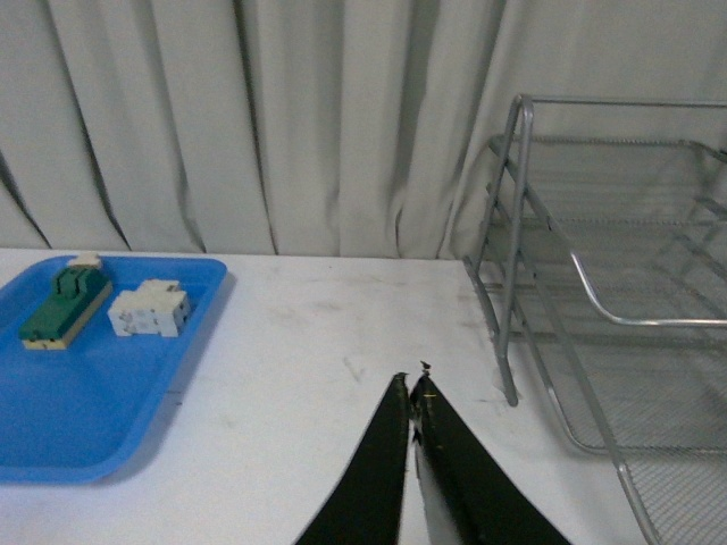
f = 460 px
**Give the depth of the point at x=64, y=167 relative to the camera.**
595 millimetres

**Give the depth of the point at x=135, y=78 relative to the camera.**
521 millimetres

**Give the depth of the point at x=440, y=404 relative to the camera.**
87 millimetres

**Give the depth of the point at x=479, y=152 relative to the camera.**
564 millimetres

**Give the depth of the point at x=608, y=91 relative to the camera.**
514 millimetres

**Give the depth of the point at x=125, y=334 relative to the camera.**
519 millimetres

